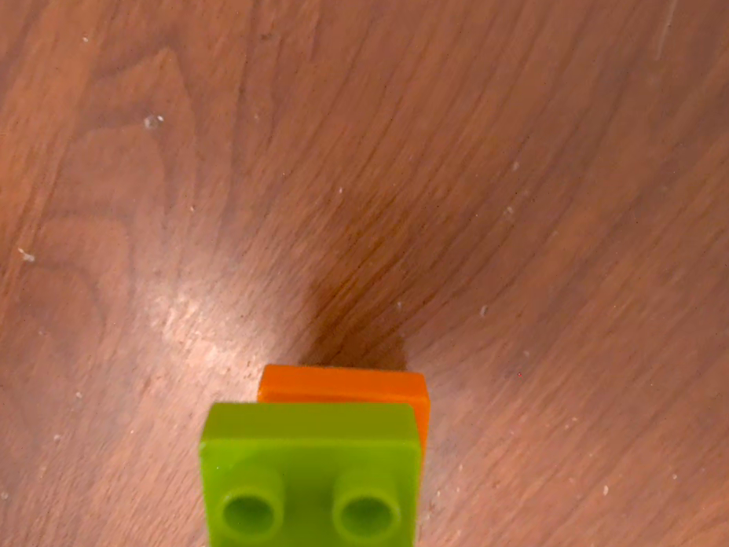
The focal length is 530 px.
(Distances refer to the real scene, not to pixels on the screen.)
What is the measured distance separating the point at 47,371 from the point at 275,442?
85 mm

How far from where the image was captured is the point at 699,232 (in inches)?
4.66

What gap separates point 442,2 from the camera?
10.4cm

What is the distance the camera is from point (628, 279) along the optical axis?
4.77 inches

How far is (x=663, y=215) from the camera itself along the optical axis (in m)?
0.117

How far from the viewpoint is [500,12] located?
0.105 metres

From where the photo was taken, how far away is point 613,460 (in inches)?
5.29

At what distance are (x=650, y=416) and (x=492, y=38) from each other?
0.293 ft

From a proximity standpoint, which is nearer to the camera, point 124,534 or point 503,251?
point 503,251

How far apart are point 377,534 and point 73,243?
0.090 metres

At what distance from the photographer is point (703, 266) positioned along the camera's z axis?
0.121 meters

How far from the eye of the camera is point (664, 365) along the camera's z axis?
0.417 ft

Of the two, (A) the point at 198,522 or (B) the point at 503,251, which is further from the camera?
(A) the point at 198,522

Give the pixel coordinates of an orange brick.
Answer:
[347, 386]

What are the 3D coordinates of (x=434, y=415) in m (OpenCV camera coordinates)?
(0.016, 0.033, 0.130)

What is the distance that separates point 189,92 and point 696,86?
10.0 centimetres

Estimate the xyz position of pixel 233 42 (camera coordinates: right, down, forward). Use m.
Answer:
(-0.026, -0.042, 0.105)
